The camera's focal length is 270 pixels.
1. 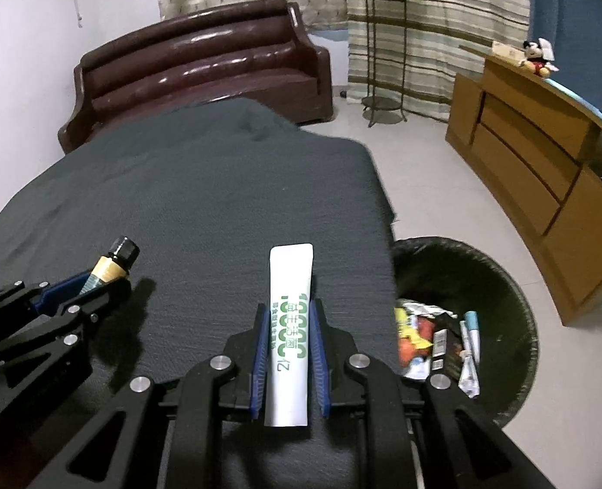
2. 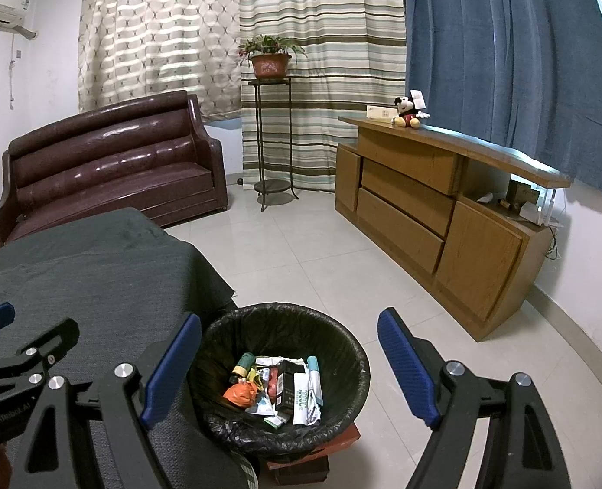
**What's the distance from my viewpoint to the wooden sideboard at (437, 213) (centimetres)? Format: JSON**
{"value_cm": 95.9}

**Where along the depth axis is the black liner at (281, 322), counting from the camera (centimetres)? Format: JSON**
{"value_cm": 41.2}

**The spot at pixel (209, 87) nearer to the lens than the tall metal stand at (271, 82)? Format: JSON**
{"value": false}

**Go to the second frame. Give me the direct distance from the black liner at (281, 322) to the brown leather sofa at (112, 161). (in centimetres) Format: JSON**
{"value_cm": 199.3}

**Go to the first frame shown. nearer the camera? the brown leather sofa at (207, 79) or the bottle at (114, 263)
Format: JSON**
{"value": "bottle"}

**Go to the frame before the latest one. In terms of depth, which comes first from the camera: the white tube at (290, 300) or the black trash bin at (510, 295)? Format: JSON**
{"value": "white tube"}

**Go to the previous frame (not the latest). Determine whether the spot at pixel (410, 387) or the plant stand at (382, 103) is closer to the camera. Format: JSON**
{"value": "spot at pixel (410, 387)"}

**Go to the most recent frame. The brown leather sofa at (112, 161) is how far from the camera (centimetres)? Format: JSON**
{"value_cm": 159.9}

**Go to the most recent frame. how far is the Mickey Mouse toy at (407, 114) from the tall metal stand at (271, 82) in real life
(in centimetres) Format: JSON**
{"value_cm": 92.7}

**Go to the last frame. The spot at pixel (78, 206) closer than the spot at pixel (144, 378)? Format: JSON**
{"value": false}

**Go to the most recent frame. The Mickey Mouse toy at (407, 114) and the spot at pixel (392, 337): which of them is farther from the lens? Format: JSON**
{"value": "Mickey Mouse toy at (407, 114)"}

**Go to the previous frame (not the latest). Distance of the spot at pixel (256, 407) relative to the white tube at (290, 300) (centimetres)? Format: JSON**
{"value_cm": 6.4}

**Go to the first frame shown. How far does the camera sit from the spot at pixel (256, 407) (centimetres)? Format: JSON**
{"value_cm": 6.3}

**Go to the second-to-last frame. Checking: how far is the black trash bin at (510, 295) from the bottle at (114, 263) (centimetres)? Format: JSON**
{"value_cm": 39.3}

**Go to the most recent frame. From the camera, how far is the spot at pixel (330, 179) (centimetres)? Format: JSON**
{"value_cm": 210.0}

